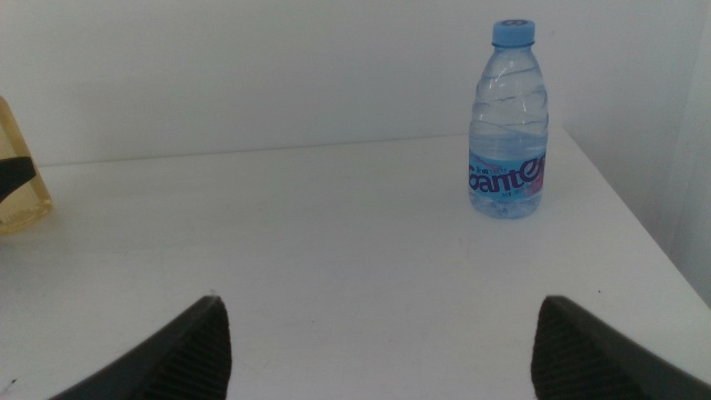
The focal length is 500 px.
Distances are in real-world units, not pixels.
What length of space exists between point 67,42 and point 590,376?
65.9 centimetres

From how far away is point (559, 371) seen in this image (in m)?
0.105

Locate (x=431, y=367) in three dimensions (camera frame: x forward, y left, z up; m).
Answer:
(0.318, -0.048, -0.106)

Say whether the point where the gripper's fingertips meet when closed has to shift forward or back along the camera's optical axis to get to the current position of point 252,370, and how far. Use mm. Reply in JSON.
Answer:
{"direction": "forward", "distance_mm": 211}

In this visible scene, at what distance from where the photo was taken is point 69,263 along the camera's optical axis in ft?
1.498

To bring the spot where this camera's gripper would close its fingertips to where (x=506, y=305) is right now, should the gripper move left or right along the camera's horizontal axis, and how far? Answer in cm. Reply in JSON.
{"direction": "right", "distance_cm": 10.1}

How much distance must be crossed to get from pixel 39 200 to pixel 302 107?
0.305 metres

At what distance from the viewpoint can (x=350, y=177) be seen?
55.7 cm

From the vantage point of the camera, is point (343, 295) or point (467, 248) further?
point (467, 248)

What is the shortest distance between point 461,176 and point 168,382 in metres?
0.480

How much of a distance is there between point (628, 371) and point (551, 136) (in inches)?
22.19

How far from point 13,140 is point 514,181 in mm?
483

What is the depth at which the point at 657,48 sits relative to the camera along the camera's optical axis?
1.824 ft

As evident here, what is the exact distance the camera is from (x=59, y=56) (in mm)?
598

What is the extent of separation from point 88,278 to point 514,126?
382 mm

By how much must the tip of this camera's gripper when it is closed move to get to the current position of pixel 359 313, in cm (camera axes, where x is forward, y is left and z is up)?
(24.8, 0.4, -5.2)

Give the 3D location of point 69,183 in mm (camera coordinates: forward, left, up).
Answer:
(603, 341, 19)

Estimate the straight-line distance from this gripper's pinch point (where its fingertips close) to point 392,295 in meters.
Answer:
0.267

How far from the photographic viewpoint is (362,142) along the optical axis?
634 mm

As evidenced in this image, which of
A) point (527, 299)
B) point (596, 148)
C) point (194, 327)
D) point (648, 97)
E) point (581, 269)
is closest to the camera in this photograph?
point (194, 327)

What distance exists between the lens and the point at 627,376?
0.083 metres

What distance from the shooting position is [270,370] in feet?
1.077

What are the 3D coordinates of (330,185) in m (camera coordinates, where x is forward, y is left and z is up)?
(0.545, 0.027, 0.016)

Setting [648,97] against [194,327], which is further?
[648,97]

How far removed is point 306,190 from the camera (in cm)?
54.0

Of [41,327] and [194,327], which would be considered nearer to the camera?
[194,327]

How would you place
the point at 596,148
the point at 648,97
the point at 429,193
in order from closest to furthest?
the point at 429,193, the point at 648,97, the point at 596,148
